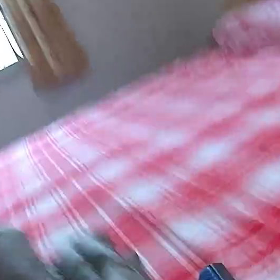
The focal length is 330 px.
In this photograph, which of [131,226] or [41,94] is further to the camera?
[41,94]

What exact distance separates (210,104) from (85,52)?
1.411 meters

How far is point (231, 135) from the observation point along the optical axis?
651 millimetres

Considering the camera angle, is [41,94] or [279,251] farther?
[41,94]

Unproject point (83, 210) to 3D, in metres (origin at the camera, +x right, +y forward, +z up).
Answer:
(-0.104, 0.592, -0.130)

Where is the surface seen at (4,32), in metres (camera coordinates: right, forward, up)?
(-0.874, 1.984, 0.748)

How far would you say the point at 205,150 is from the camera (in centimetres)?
63.8

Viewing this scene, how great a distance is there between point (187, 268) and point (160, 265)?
0.038m

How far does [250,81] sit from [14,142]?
162.1 cm

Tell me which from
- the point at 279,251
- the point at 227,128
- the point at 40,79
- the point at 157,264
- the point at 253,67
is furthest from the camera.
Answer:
the point at 40,79

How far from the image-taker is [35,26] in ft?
6.128

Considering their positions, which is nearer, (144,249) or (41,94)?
(144,249)

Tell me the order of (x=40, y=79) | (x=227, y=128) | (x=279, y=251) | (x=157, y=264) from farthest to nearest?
(x=40, y=79) > (x=227, y=128) > (x=157, y=264) > (x=279, y=251)

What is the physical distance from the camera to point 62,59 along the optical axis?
1969 millimetres

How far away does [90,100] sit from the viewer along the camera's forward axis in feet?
7.123

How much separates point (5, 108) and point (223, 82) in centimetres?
149.6

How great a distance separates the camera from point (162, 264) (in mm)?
389

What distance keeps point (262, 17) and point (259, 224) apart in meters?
0.982

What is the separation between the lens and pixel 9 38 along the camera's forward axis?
1992 millimetres

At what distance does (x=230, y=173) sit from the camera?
52.4 centimetres

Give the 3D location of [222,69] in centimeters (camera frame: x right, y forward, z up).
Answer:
(31.2, 116.6, 25.9)

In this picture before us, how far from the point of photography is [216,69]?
1.211 meters

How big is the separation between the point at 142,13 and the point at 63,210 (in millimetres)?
1875
